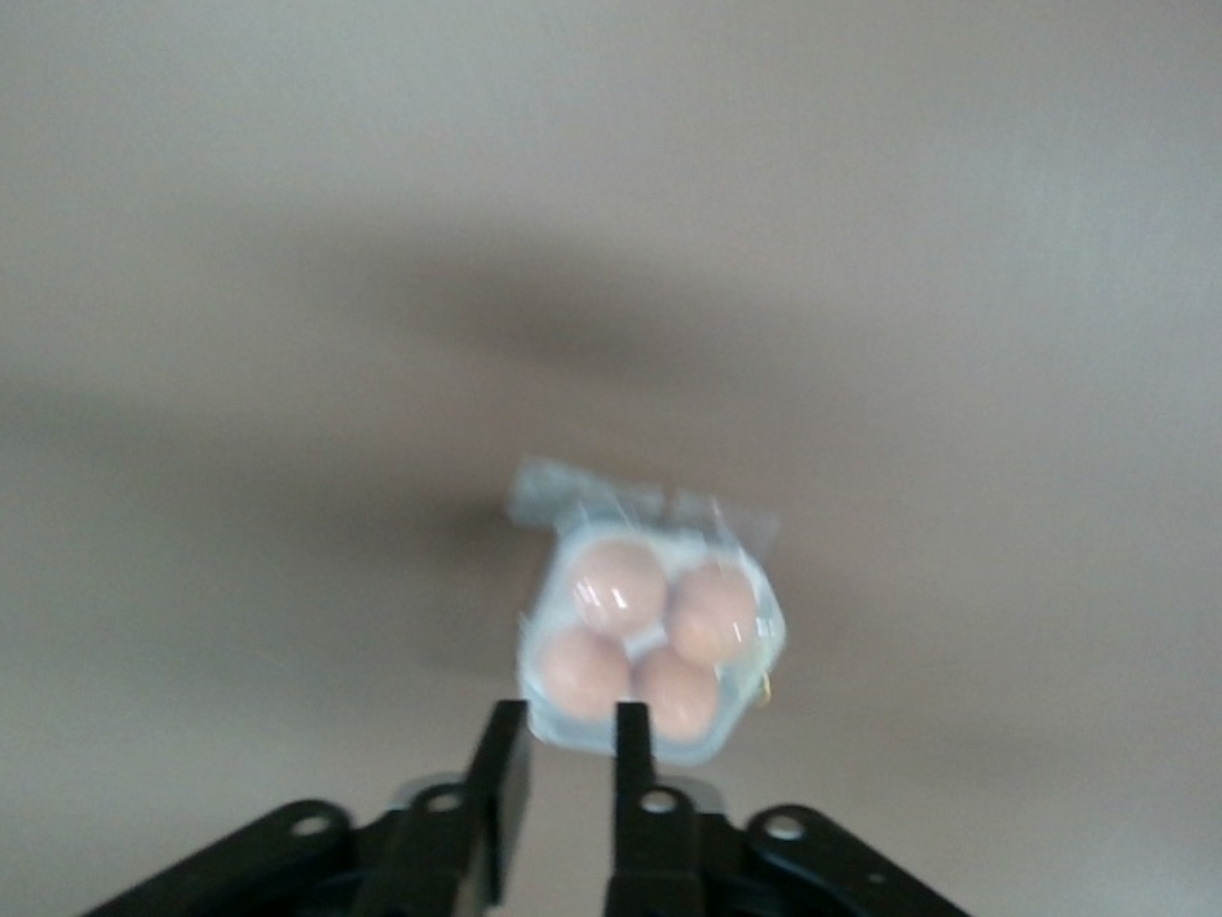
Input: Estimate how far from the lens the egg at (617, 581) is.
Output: 319 millimetres.
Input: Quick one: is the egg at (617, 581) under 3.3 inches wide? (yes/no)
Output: Yes.
